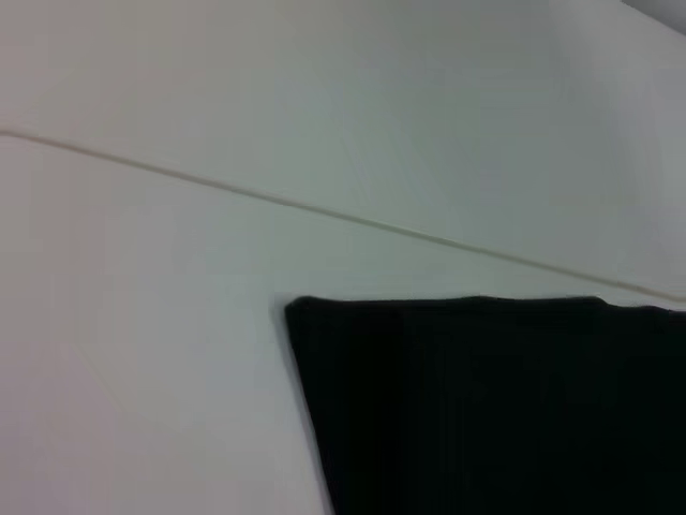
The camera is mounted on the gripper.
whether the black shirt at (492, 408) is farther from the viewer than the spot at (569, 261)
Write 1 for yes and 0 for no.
0
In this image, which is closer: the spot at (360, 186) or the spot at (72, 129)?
the spot at (72, 129)
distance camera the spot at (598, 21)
approximately 0.800 m
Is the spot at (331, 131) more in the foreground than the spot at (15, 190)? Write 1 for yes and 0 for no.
0
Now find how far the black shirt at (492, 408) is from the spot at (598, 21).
approximately 0.675 m
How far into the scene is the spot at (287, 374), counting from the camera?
approximately 0.262 m
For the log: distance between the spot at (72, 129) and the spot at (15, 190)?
approximately 0.045 m
